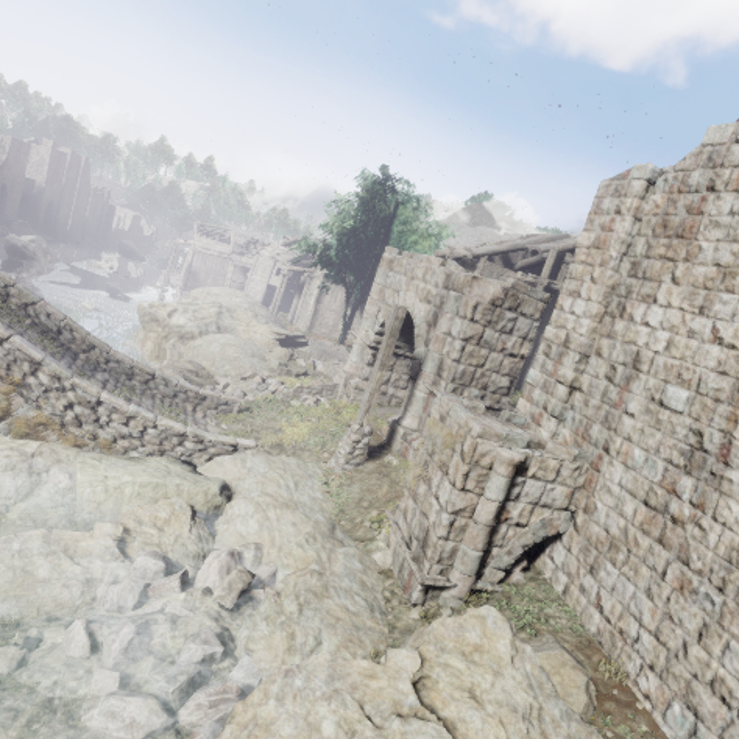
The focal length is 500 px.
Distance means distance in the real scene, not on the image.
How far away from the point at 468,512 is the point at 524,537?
53.8 inches

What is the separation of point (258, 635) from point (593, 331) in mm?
8380

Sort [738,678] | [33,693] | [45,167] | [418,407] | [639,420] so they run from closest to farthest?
[738,678] < [33,693] < [639,420] < [418,407] < [45,167]

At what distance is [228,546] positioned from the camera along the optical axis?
10856 millimetres

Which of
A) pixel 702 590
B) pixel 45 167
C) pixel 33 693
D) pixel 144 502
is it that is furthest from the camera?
pixel 45 167

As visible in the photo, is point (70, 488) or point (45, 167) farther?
point (45, 167)

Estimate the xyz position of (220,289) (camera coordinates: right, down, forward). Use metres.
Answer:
(-12.72, -6.92, 45.20)

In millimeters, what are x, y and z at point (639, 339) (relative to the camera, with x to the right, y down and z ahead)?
(5115, -566, 8949)

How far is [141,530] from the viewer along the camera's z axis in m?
10.5

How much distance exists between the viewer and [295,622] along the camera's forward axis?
838cm

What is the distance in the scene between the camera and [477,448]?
8.67 meters

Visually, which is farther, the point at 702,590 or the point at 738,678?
the point at 702,590

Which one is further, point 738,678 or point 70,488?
point 70,488

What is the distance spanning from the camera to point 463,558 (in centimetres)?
906

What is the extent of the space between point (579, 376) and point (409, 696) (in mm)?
6963

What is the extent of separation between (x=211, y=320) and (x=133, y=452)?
18179mm

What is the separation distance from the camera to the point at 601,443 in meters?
9.25

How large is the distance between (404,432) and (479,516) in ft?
20.6

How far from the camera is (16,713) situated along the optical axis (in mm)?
7080

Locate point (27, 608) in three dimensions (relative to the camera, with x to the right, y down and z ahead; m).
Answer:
(-5.61, 3.98, 8.80)

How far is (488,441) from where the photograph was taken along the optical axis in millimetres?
8702

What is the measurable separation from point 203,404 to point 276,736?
13.3 meters

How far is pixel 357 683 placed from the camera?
18.9 ft
